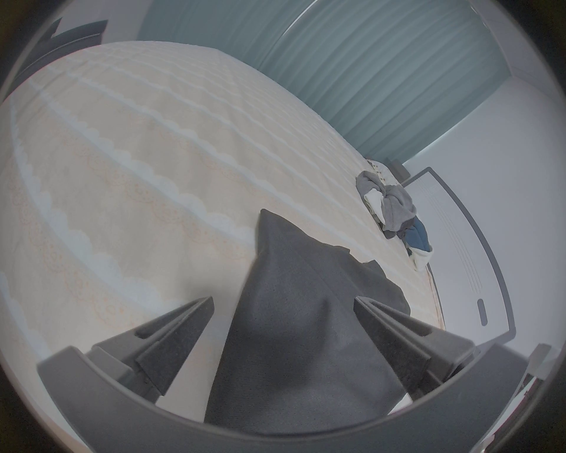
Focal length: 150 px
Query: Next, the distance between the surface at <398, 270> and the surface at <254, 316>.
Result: 16.7 in
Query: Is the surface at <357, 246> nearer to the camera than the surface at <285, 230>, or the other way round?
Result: the surface at <285, 230>
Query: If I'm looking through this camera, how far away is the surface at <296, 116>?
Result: 19.0 in
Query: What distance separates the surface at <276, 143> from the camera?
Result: 10.1 in
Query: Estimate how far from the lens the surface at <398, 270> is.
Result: 13.7 in
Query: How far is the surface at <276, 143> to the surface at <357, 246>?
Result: 9.2 in
